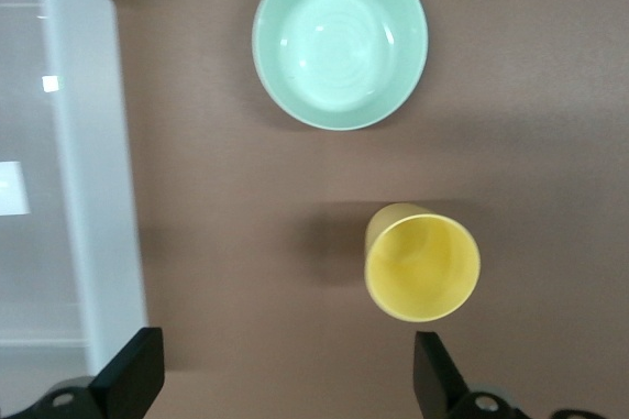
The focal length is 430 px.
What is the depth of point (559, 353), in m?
0.39
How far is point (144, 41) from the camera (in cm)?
33.7
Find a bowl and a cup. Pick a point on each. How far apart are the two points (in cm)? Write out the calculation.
Bowl: pixel (341, 29), depth: about 33.5 cm
Cup: pixel (421, 255), depth: about 36.8 cm
Offset in the image plane: about 19.6 cm
Depth offset = 36.8 - 33.5 = 3.3 cm
Straight-line distance = sqrt(offset in the image plane^2 + depth offset^2) = sqrt(19.6^2 + 3.3^2) = 19.9 cm
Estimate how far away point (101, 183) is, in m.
0.30
